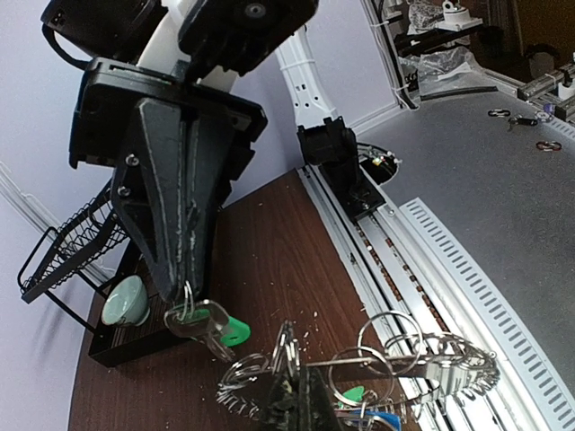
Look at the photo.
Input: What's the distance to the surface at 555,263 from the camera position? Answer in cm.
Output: about 28.7 cm
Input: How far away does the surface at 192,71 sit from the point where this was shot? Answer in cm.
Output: about 11.7 cm
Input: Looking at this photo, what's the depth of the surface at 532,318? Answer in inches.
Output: about 10.5 in
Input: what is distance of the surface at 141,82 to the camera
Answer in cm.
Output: about 10.9 cm
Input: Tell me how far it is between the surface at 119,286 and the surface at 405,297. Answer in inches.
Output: about 21.7 in
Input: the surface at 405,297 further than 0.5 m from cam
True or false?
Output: false
